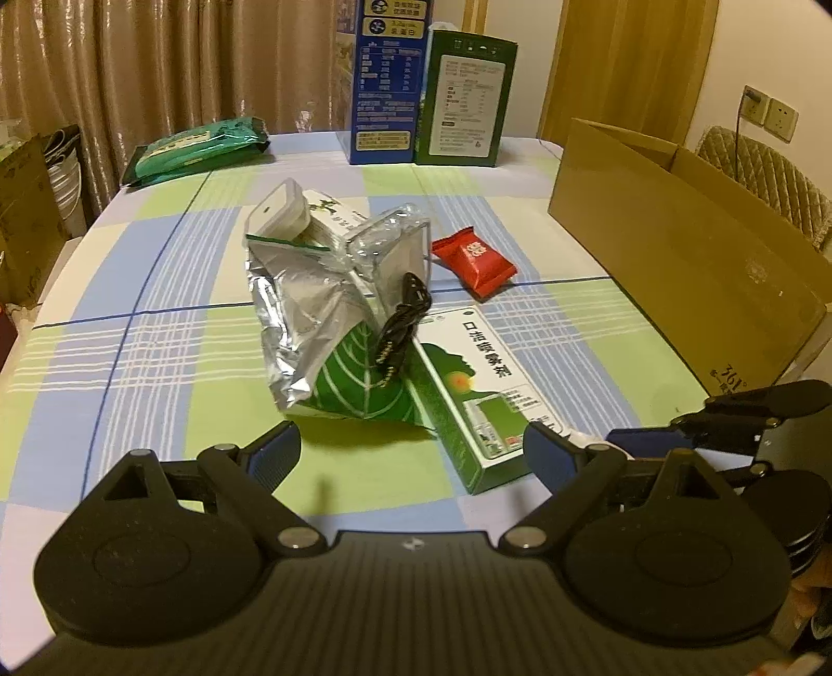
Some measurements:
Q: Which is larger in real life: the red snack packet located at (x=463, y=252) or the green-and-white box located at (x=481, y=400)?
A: the green-and-white box
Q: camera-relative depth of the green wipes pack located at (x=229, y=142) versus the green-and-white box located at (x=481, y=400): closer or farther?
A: farther
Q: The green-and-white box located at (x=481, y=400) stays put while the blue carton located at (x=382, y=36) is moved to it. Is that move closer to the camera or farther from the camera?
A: closer
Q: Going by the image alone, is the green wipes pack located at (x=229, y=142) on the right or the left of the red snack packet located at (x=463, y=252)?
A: left
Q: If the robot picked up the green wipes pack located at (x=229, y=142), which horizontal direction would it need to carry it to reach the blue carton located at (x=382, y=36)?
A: right
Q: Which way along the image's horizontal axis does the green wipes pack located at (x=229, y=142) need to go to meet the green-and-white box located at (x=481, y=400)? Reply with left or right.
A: right
